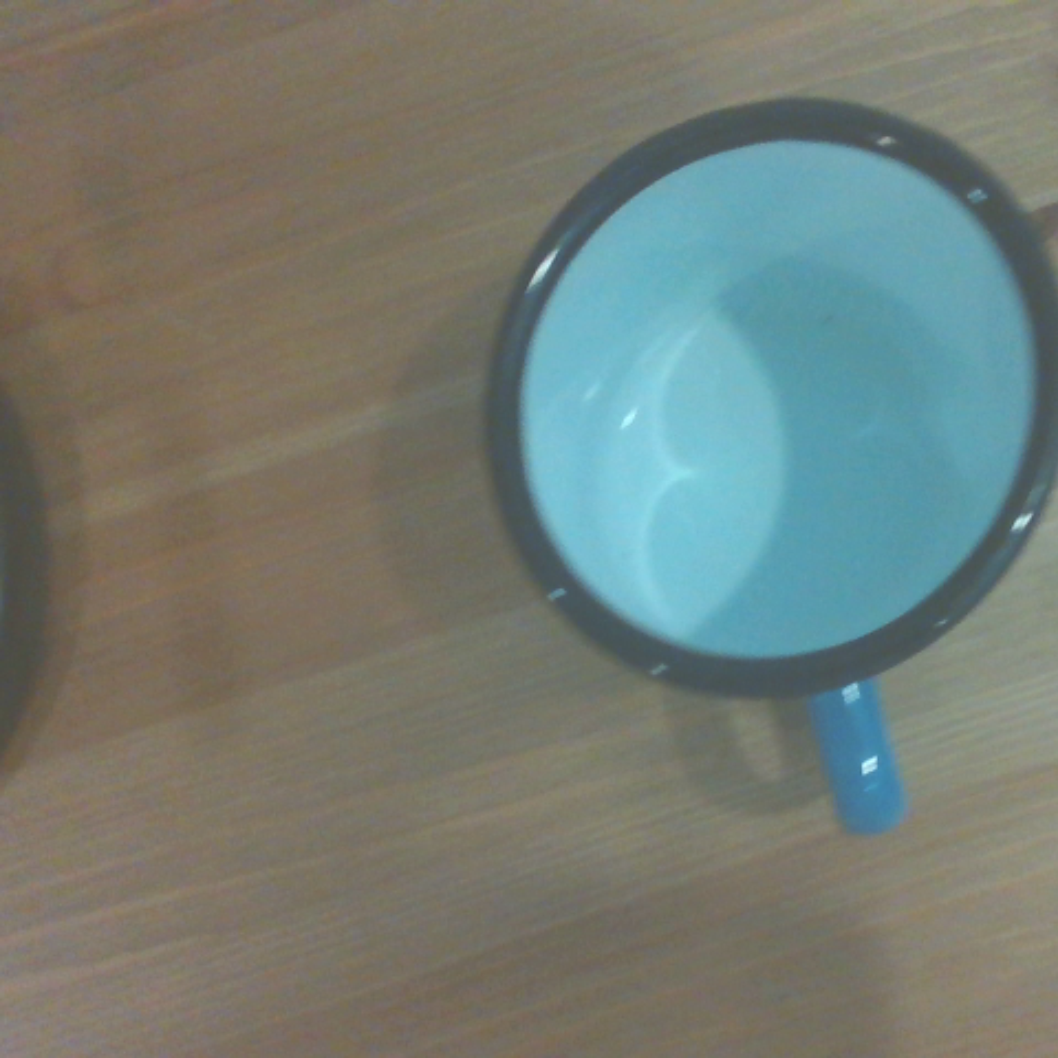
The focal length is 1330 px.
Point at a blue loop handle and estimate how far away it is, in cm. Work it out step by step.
Location: (856, 759)
Opposite edges: (825, 769), (893, 751)
Apparent size = √((893 - 825)² + (769 - 751)²) = 70 px
Actual size ≈ 1.4 cm
Distance = focal length · actual size / apparent size = 1330 · 1.4 / 70 = 26.6 cm
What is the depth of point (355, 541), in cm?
29.4
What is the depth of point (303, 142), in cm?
30.2
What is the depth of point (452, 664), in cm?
29.0
